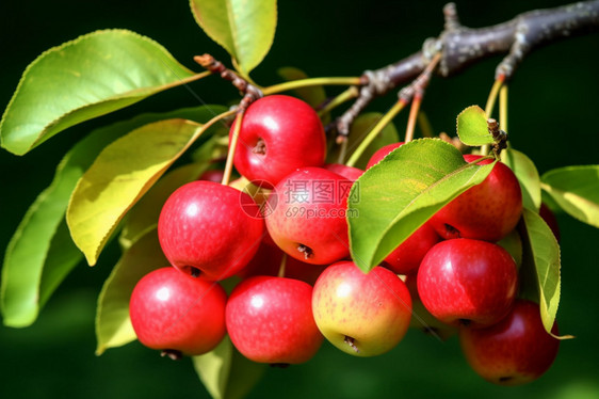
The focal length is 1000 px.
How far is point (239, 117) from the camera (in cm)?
29.8
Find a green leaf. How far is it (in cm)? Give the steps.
Location: (124, 179)
Edges: (73, 239), (178, 120)
Size in the image = √((178 − 73)² + (239 − 120)²) = 159 px
True size ≈ 4.7 cm
Depth = focal length × true size ÷ size in the image = 1000 × 4.7 ÷ 159 = 29.6 cm
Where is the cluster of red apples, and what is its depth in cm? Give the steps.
Location: (322, 268)
Edges: (159, 236), (555, 332)
Size in the image = √((555 − 159)² + (332 − 236)²) = 407 px
True size ≈ 11.5 cm
Depth = focal length × true size ÷ size in the image = 1000 × 11.5 ÷ 407 = 28.3 cm
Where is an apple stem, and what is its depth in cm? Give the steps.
Location: (311, 83)
Edges: (262, 90), (361, 79)
Size in the image = √((361 − 262)² + (90 − 79)²) = 100 px
True size ≈ 3.3 cm
Depth = focal length × true size ÷ size in the image = 1000 × 3.3 ÷ 100 = 33.0 cm
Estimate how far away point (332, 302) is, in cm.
26.9
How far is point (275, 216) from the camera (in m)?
0.28
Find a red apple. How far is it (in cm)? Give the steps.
Location: (210, 229)
Edges: (158, 221), (261, 238)
Size in the image = √((261 − 158)² + (238 − 221)²) = 104 px
True size ≈ 2.9 cm
Depth = focal length × true size ÷ size in the image = 1000 × 2.9 ÷ 104 = 27.9 cm
